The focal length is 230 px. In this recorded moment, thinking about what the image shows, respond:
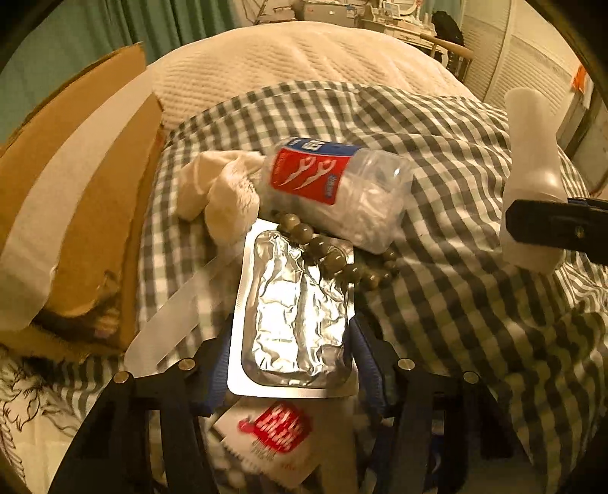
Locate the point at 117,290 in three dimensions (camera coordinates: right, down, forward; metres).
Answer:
(-0.102, 0.017, 0.106)

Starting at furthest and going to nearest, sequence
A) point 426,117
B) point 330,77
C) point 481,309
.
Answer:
1. point 330,77
2. point 426,117
3. point 481,309

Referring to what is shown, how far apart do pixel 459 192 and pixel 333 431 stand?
182 mm

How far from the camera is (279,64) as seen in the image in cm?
24.0

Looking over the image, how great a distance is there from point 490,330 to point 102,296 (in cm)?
21.2

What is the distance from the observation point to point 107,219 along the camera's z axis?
10.7 centimetres

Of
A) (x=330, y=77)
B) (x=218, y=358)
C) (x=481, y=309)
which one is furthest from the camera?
(x=330, y=77)

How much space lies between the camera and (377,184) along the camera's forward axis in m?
0.117

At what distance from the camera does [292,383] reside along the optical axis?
4.02 inches

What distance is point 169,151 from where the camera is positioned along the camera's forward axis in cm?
22.2

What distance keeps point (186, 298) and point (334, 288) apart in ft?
0.328

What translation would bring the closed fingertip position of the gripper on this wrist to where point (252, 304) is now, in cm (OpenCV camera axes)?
(-2.0, -1.3, -1.8)

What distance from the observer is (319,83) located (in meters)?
0.214

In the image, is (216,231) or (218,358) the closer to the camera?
(218,358)

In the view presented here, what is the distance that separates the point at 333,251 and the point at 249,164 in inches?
3.19

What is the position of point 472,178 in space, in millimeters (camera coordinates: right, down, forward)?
(139, -64, 136)

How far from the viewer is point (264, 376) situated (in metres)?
0.099

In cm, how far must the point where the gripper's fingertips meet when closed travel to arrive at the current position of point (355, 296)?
4.4

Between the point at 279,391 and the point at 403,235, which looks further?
the point at 403,235

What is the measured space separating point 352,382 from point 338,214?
0.303 feet

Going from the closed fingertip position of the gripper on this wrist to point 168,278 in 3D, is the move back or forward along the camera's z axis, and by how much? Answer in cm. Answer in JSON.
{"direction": "forward", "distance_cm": 2.5}

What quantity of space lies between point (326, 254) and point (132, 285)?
138mm

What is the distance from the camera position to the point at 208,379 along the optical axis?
0.070 metres

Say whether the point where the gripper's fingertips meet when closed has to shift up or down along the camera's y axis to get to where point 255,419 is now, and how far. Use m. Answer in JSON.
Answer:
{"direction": "down", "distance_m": 0.057}

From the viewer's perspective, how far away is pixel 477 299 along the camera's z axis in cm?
10.7

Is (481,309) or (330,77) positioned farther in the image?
(330,77)

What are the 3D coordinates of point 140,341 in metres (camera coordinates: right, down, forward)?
(-0.109, 0.057, 0.132)
